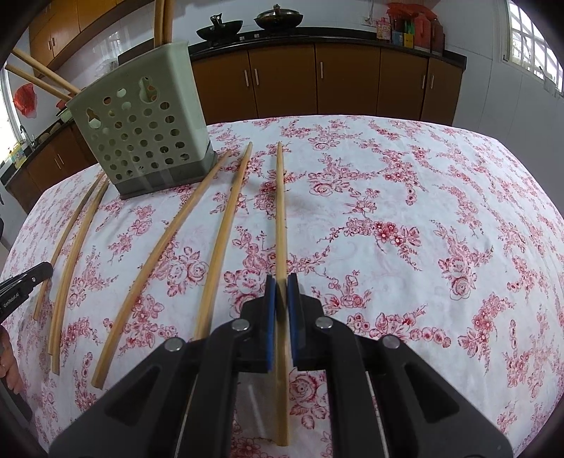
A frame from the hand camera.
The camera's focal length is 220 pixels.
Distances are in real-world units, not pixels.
distance between the spot at x=448, y=248 and the spot at x=382, y=234 = 62 mm
sensor-to-spot at x=366, y=389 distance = 46 mm
distance from camera to the spot at x=409, y=73 = 962 mm
measured depth of the spot at x=431, y=332 = 99 mm
distance camera to the spot at x=382, y=234 = 152 mm
the spot at x=448, y=248 observed depth = 135 mm
the spot at x=299, y=186 distance from viewpoint = 194 mm
